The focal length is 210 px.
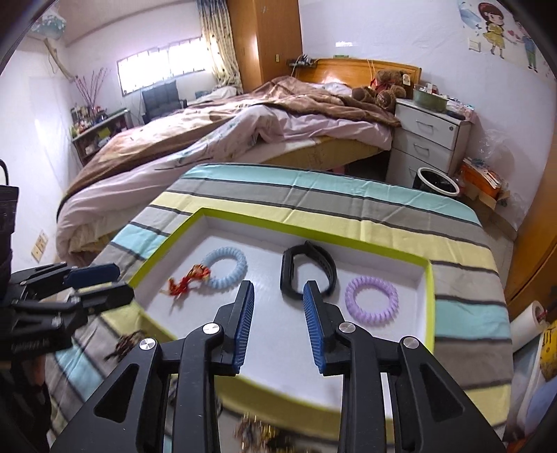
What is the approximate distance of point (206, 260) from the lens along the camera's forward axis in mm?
234

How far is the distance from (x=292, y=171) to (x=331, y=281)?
0.240m

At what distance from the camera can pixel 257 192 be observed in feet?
1.116

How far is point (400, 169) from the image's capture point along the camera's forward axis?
43.02 inches

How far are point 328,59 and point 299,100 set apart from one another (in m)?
1.136

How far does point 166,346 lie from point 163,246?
0.180 m

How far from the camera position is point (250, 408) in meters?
0.125

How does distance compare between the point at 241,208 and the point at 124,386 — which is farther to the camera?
the point at 241,208

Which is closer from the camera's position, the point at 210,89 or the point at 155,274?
the point at 155,274

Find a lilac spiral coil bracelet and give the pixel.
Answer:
[370,299]

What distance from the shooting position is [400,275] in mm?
195

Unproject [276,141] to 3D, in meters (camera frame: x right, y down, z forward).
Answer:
(0.000, -0.375, 0.817)

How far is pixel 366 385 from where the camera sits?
0.048 meters

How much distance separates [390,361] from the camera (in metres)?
0.062

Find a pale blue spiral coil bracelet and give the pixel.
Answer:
[226,272]

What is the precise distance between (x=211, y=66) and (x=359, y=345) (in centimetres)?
315.6

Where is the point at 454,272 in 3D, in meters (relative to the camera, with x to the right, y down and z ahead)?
(0.216, 0.047, 0.190)

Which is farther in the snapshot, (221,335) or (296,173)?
(296,173)

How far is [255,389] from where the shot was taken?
13.7cm

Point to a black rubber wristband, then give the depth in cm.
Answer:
[308, 272], 21.8 cm
